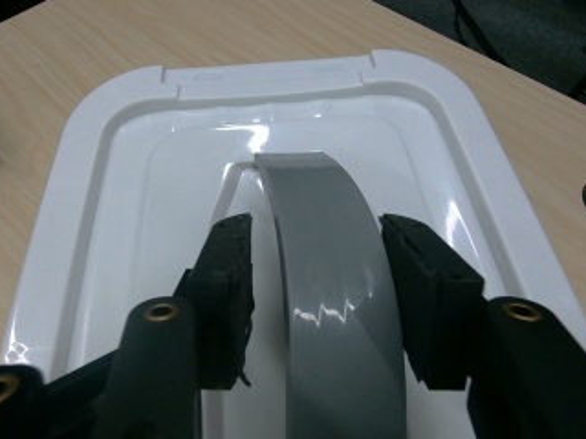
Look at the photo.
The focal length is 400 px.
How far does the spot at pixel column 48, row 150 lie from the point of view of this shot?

32.0 cm

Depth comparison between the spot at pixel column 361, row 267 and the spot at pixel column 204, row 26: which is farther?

The spot at pixel column 204, row 26

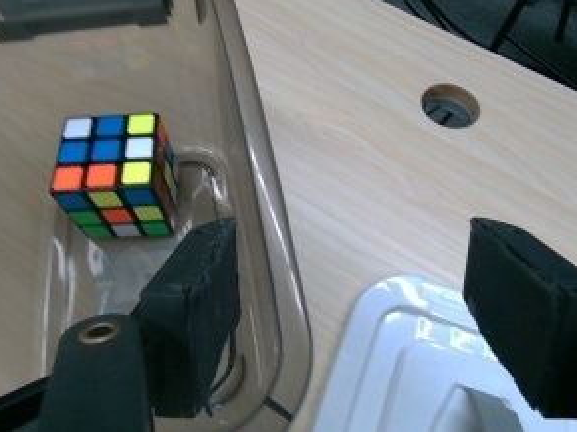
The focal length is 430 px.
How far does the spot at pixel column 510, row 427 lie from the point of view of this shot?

21.1 cm

